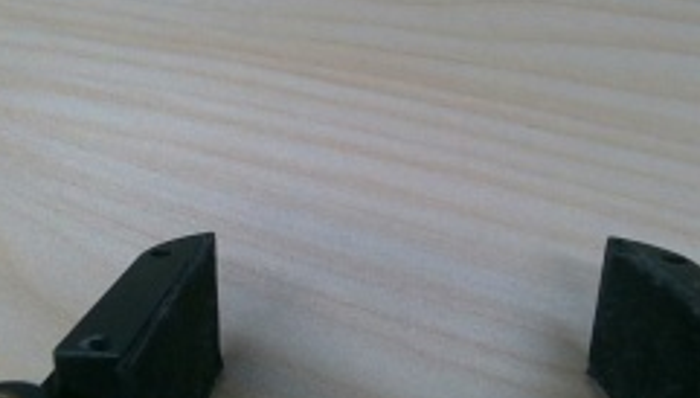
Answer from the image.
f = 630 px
Guess how far pixel column 126, row 74 is from the lens.
Answer: About 5.5 inches.
For this photo, is the worktop at column 457, row 59 or pixel column 332, row 315 closer to the camera?
Answer: Pixel column 332, row 315.
What's the 3D distance the worktop at column 457, row 59 to pixel column 126, row 74?
Answer: About 2.9 inches.
How far off is pixel column 657, row 152 from whoever took this picture?
Answer: About 5.1 inches.
Verify: pixel column 631, row 79 has smaller depth from the camera than pixel column 506, row 384.
Answer: Nope.
Guess how far pixel column 181, row 79 is from the lens.
Answer: About 5.5 inches.
How far does pixel column 228, row 97 lie from the point of view of this shot?
Answer: About 5.4 inches.
How far apart, point to point, are pixel column 657, row 152 and pixel column 631, row 79?
Answer: About 0.8 inches.
